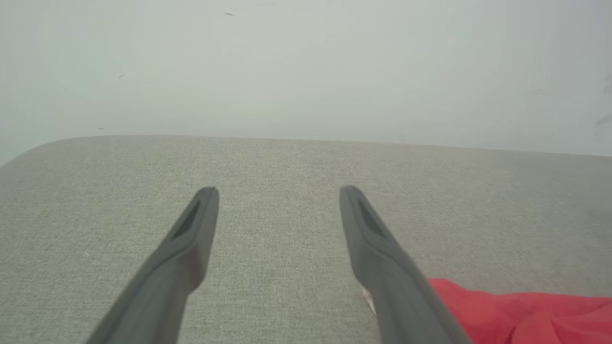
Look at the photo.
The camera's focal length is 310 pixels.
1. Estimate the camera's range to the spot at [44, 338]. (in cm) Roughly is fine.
around 19 cm
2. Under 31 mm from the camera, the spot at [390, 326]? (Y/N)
N
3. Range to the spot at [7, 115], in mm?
around 594 mm
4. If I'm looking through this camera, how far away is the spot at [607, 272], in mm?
around 285 mm
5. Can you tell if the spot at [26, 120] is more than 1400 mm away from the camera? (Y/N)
N
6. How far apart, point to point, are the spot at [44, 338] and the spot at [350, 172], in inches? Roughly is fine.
around 13 in
